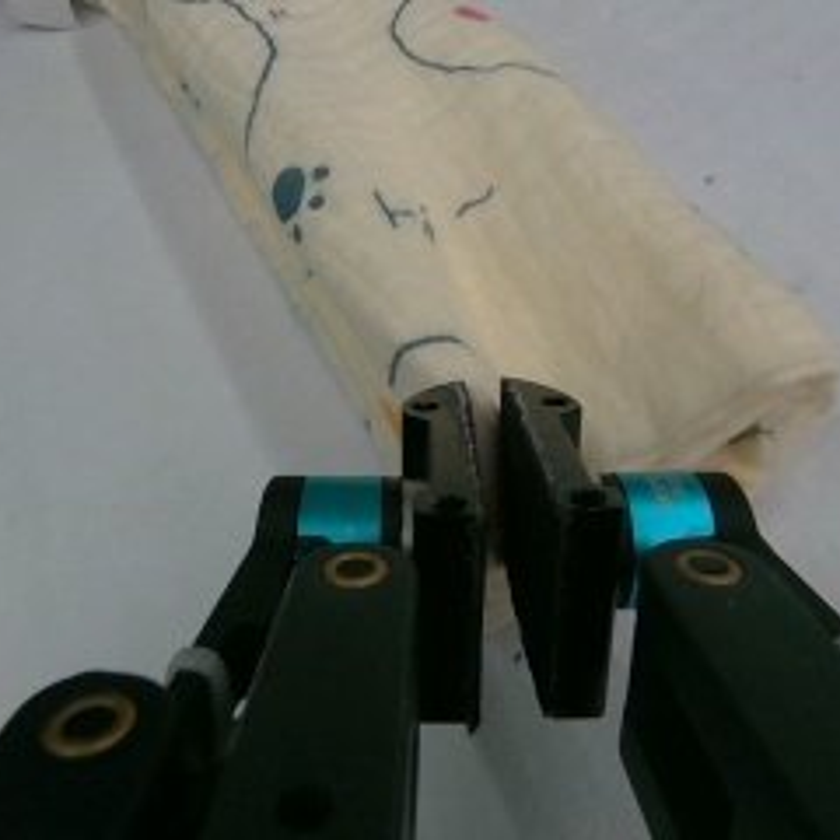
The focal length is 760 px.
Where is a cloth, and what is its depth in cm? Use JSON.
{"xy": [484, 246], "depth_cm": 14.2}
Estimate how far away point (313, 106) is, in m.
0.172
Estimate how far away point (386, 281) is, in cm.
13.0
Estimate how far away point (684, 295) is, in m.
0.109
